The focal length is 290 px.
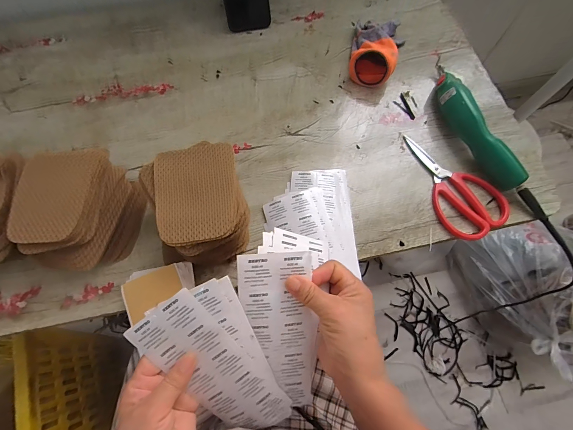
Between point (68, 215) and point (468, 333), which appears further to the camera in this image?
point (468, 333)

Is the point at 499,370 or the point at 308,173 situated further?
the point at 499,370

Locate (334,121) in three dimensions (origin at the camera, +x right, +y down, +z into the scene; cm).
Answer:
(8.1, -15.8, 48.6)

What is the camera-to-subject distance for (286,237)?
309 millimetres

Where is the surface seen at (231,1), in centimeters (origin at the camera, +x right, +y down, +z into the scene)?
(-10.2, -40.0, 53.8)

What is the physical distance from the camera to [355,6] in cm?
58.9

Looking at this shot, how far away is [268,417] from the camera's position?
0.993 feet

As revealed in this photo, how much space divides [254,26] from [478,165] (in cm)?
48.1

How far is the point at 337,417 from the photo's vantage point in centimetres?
35.1

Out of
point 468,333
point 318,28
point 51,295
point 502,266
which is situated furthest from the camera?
point 468,333

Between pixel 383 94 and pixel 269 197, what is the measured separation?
27.9cm

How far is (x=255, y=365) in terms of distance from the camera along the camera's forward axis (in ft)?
0.956

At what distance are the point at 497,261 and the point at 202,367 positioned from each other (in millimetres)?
801

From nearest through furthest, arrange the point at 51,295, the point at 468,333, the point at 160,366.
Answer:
the point at 160,366 < the point at 51,295 < the point at 468,333

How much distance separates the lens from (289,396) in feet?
1.008

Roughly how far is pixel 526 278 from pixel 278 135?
723mm

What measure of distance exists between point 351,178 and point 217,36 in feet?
1.302

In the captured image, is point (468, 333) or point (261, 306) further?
point (468, 333)

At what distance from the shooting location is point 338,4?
0.594 m

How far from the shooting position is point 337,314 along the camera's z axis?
0.263m

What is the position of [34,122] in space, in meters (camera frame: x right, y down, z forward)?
(-0.430, -0.158, 0.490)

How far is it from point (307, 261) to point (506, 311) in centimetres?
72.7

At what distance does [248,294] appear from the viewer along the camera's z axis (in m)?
0.281
